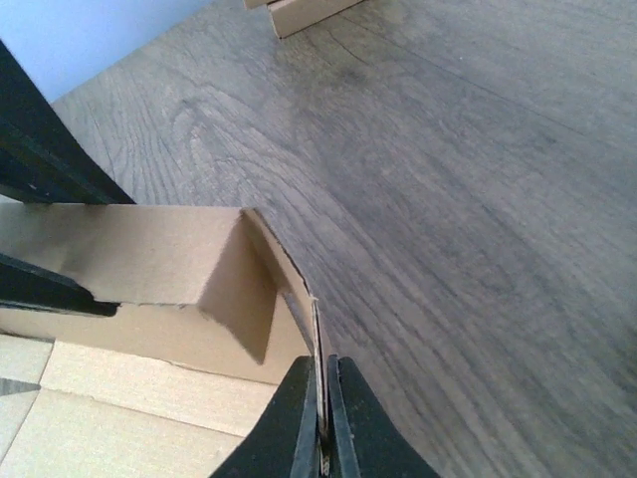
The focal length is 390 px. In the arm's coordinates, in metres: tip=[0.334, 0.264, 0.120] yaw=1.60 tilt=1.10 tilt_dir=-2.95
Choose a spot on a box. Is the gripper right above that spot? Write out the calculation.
Box: at (153, 388)
Where the gripper would land: (323, 379)
Offset right in the image ≈ -0.130 m
Offset up in the image ≈ 0.032 m, ignoring height (the point only appears below the landing spot because of the viewpoint)
Image right, in the arm's axes = (cos(yaw), sin(yaw)) = (cos(1.60), sin(1.60)) = (-0.029, 1.000)
Image up, in the arm's axes = (-sin(yaw), cos(yaw)) = (-1.000, -0.029)
Move = offset right · image right + offset up · image up = -0.130 · (-0.029, 1.000) + 0.032 · (-1.000, -0.029) = (-0.028, -0.131) m
New position = tip + move = (0.334, 0.264) + (-0.028, -0.131) = (0.306, 0.133) m
Distance to move = √((-0.028)² + (-0.131)²) = 0.134 m
Lined up (within 0.02 m)? 0.134 ≥ 0.02, so no
